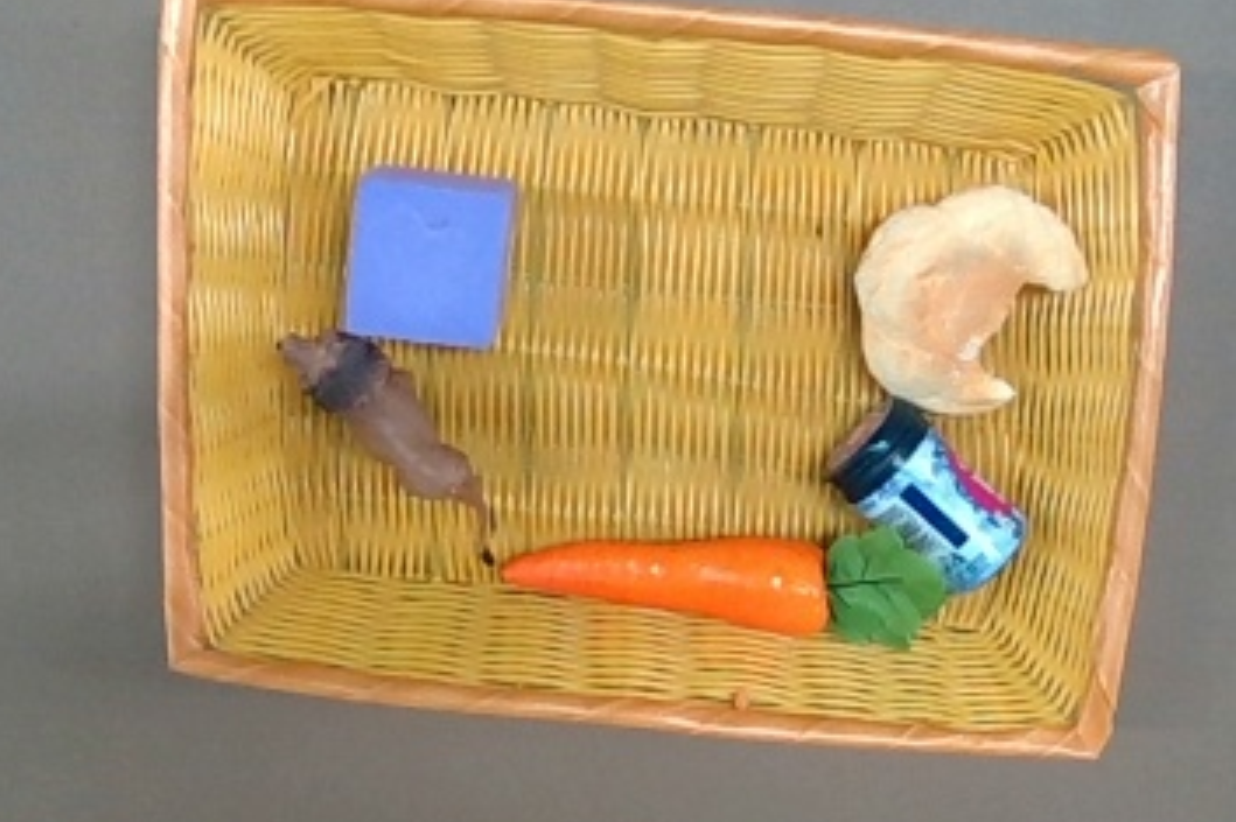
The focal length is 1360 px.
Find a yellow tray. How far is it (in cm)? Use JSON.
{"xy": [709, 162], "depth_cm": 57.5}
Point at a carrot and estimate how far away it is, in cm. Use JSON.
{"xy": [747, 582], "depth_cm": 57.8}
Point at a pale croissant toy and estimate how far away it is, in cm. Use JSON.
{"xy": [940, 278], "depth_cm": 53.8}
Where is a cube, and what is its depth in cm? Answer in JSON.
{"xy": [428, 271], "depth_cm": 52.1}
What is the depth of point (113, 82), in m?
0.577
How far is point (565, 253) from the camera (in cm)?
58.0
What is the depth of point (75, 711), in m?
0.616
